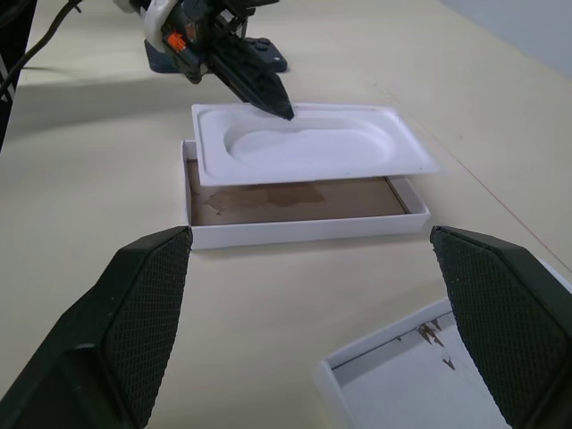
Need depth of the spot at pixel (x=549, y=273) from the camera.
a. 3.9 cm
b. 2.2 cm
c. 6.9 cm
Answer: c.
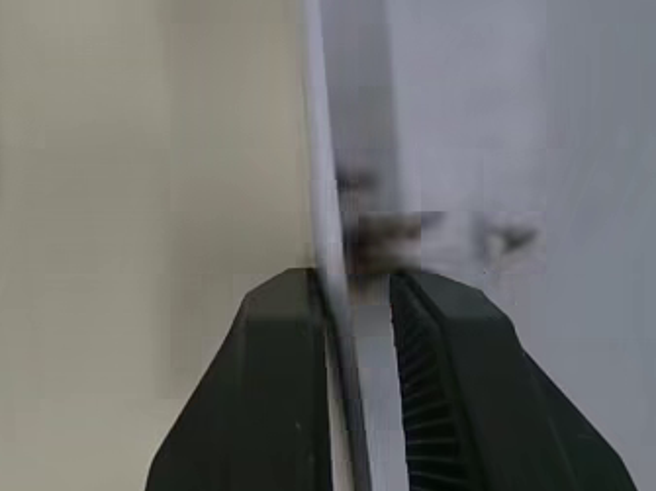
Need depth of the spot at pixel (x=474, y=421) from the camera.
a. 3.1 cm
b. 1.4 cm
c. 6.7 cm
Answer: c.
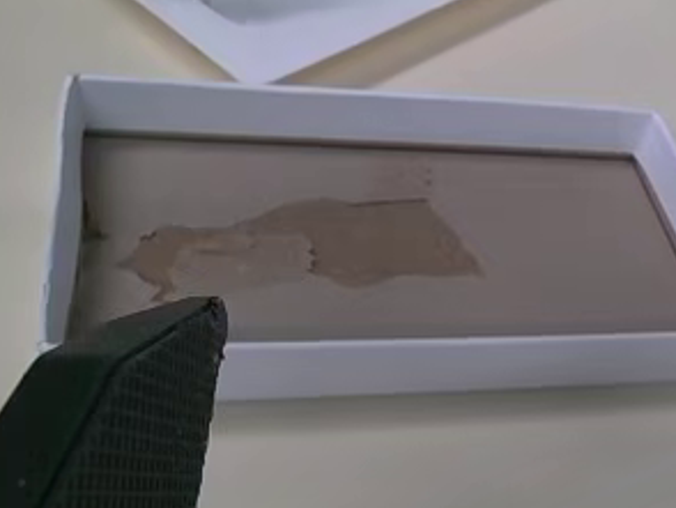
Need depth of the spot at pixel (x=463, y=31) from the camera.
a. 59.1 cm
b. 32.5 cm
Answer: b.
